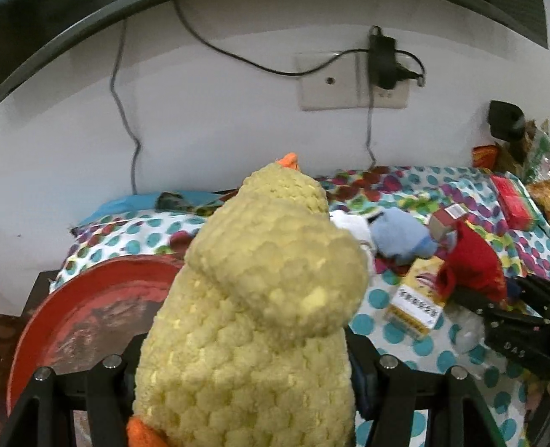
Where along the depth axis is the point at x=132, y=57, counting from the camera? Tell me briefly.
The camera depth at the point at x=132, y=57 is 26.0 centimeters.
how far is the point at x=427, y=323 from the point at x=132, y=57 in real life
Answer in a sentence.
From the point at x=132, y=57 to the point at x=427, y=323 it is 46.1 centimeters.
How far is the point at x=290, y=109 to the point at x=370, y=381? Answer in a sentence.
The 3D distance between the point at x=290, y=109 and the point at x=370, y=381 comes to 34.8 centimeters.
